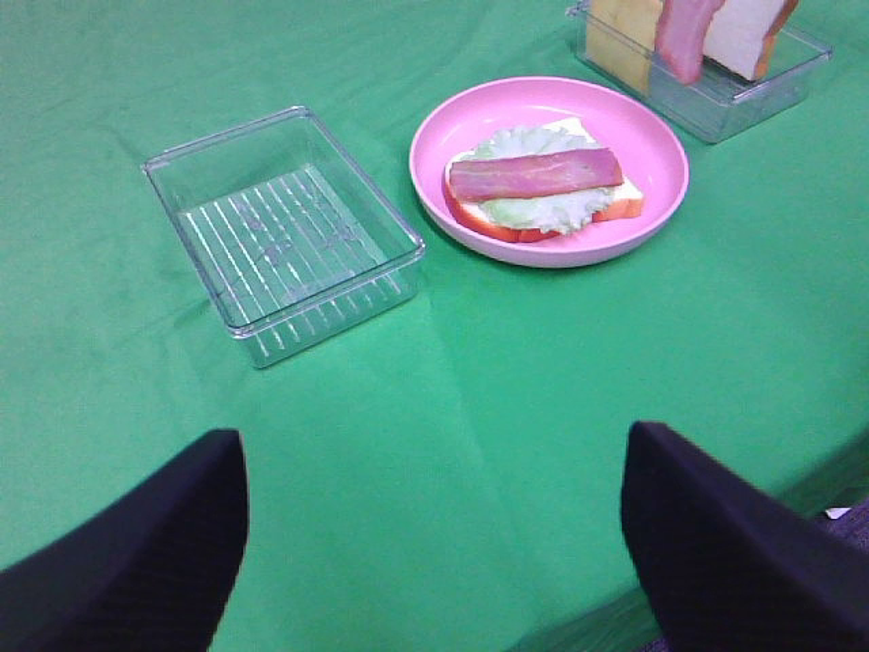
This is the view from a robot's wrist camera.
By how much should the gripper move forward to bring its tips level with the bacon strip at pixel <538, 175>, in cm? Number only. 39.5
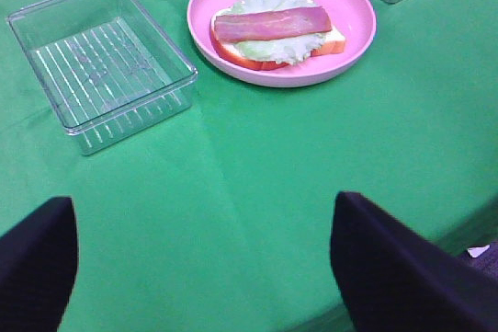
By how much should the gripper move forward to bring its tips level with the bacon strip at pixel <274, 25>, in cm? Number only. 39.5
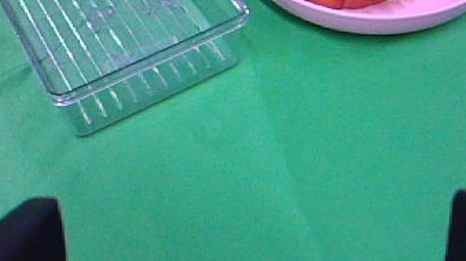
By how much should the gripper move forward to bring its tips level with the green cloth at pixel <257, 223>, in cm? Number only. 23.1
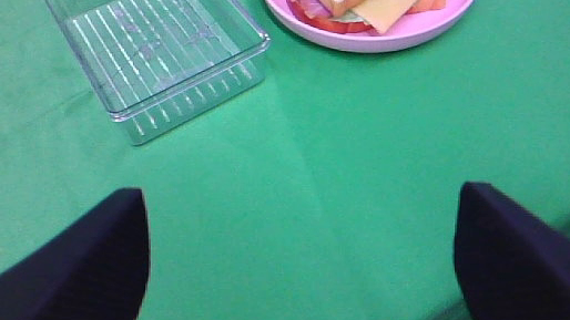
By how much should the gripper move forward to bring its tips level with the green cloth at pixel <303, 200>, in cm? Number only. 23.6
